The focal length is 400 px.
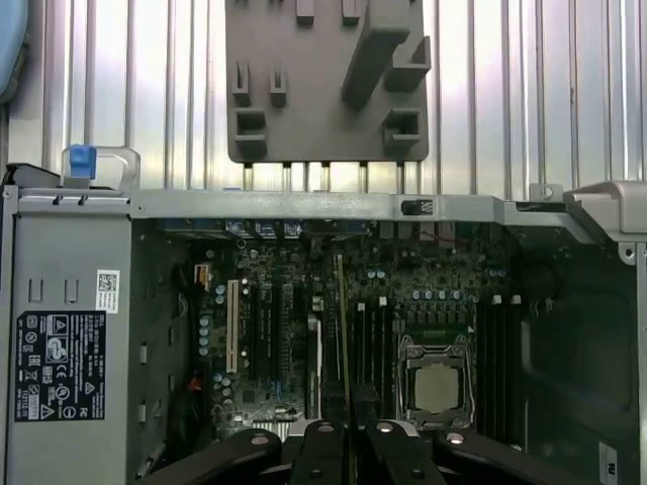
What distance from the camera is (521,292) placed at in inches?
16.01

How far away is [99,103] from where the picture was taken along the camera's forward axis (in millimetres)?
400

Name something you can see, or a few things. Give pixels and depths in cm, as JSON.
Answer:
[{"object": "socket", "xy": [435, 385], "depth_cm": 39.0}]

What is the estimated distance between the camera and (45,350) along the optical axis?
0.757 feet

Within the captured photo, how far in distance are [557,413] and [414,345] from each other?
0.446 ft

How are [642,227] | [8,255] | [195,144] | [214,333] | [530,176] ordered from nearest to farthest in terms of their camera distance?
[8,255]
[642,227]
[214,333]
[195,144]
[530,176]

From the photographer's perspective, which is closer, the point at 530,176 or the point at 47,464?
the point at 47,464

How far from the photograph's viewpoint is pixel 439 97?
429mm

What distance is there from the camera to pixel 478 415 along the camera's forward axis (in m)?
0.399

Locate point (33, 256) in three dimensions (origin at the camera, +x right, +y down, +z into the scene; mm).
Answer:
(-169, 5, 231)

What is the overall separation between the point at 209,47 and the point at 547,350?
44.8 centimetres

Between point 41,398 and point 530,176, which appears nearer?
point 41,398

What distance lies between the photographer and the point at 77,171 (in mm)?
239

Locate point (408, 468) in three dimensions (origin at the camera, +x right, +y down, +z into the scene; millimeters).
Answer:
(20, 52, 93)

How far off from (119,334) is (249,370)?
0.165 metres

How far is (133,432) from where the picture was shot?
0.247 meters

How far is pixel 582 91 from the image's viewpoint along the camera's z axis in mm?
443

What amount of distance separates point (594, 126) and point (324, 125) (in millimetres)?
305
